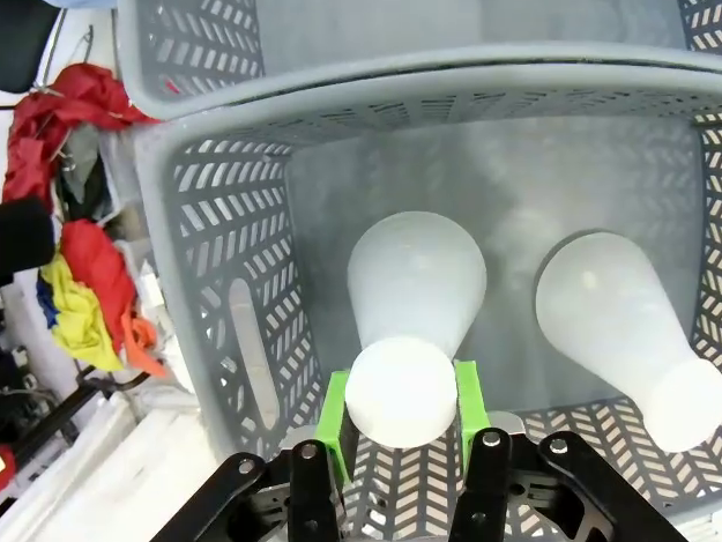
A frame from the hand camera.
nearer of the spot at pixel (200, 169) and the spot at pixel (90, 193): spot at pixel (200, 169)
which nearer the spot at pixel (24, 428) vs the spot at pixel (691, 38): spot at pixel (691, 38)
distant one of the spot at pixel (345, 251), the spot at pixel (67, 230): spot at pixel (67, 230)
the spot at pixel (200, 169) / the spot at pixel (90, 193) distance (m): 1.229
the spot at pixel (691, 38)–the spot at pixel (67, 230) distance (m): 1.498
